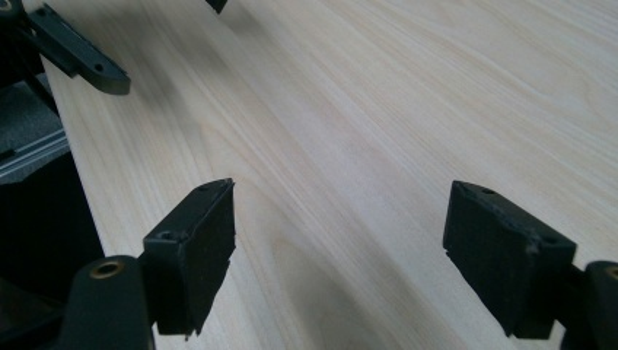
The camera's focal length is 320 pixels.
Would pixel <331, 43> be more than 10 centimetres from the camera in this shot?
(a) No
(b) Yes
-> (b) Yes
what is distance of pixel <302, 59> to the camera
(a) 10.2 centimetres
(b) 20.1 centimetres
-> (b) 20.1 centimetres
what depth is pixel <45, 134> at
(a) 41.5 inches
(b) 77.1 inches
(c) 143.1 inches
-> (a) 41.5 inches
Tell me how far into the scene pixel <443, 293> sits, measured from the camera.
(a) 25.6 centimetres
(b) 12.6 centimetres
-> (b) 12.6 centimetres
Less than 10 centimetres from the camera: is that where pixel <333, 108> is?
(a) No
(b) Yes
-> (a) No
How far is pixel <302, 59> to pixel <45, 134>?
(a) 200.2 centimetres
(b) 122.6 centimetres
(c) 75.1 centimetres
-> (b) 122.6 centimetres
